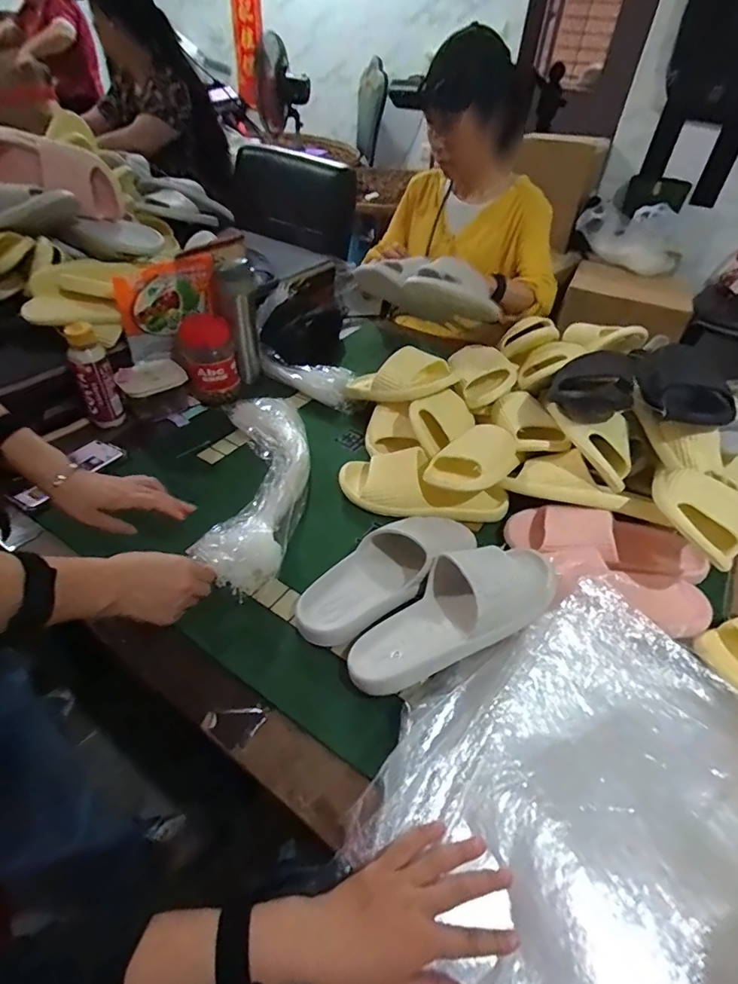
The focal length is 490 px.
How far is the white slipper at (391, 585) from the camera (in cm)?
62.8
